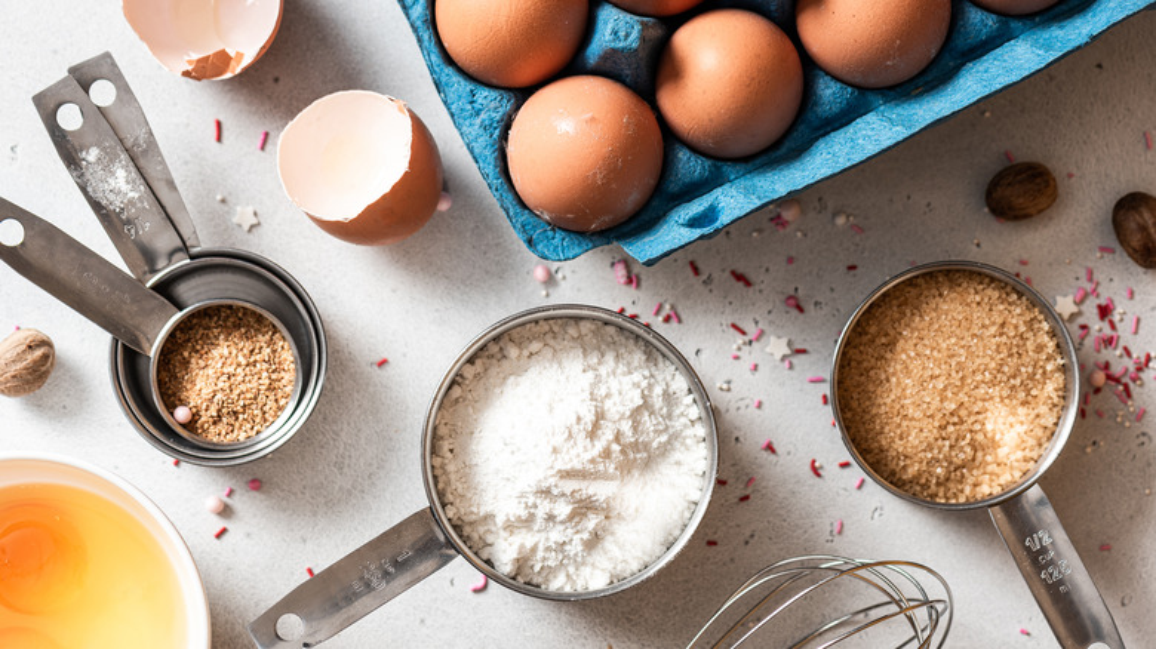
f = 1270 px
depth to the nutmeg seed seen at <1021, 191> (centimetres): 37.0
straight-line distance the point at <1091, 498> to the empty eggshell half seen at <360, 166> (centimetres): 23.9
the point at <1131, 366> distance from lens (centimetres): 38.4
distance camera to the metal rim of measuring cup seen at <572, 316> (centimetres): 35.5
